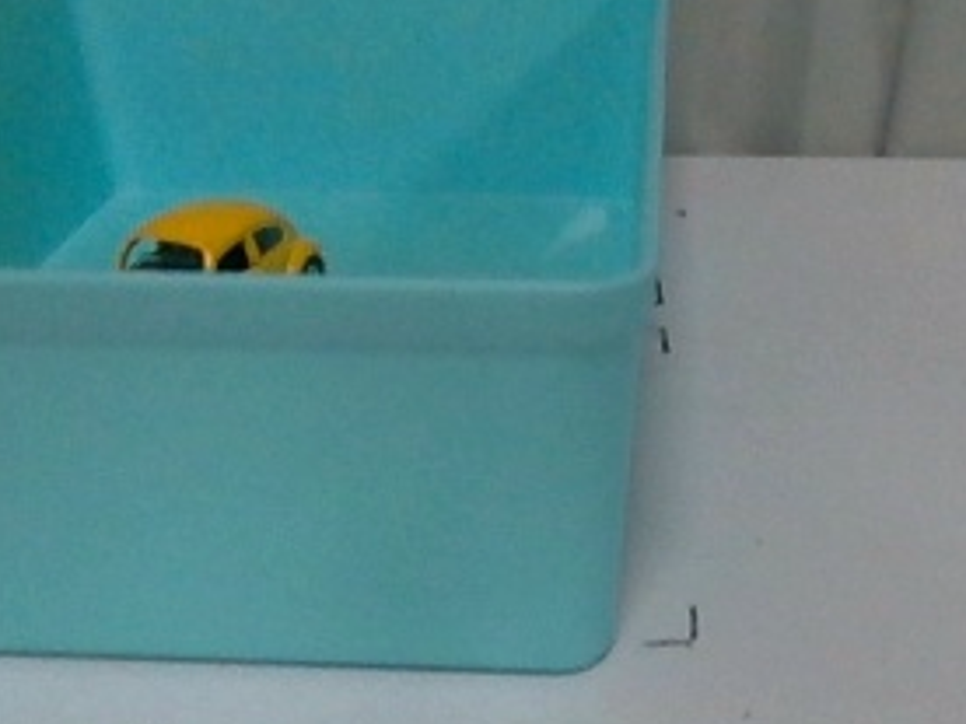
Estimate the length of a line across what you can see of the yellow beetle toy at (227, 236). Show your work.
Real span ≈ 6.3 cm
Endpoints: (131, 234), (310, 239)
Apparent span = √((310 - 131)² + (239 - 234)²) = 179 px
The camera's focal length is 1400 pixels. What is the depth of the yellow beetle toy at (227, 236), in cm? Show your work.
Depth = focal length · real span / apparent span = 1400 · 6.3 / 179 = 49.3 cm
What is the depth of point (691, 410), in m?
0.464
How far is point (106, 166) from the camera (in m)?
0.590
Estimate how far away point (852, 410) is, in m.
0.467
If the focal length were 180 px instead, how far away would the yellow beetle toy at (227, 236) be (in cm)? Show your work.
Depth = focal length · real span / apparent span = 180 · 6.3 / 179 = 6.3 cm
